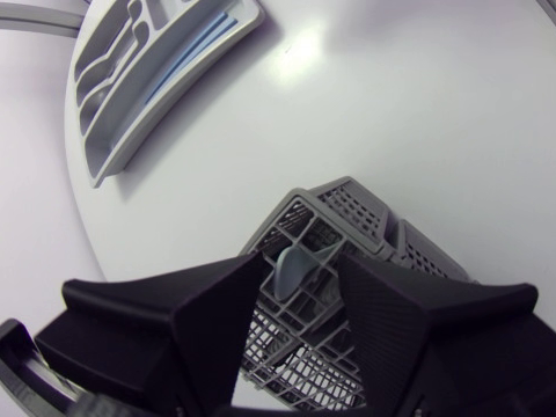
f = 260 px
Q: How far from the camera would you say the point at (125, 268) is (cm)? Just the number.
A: 44.9
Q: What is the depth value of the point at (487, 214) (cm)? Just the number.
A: 17.8
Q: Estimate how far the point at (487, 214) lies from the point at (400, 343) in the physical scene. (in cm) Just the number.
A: 20.2
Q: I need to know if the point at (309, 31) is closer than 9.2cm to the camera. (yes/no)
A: No
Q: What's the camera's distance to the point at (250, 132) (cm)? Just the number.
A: 26.4
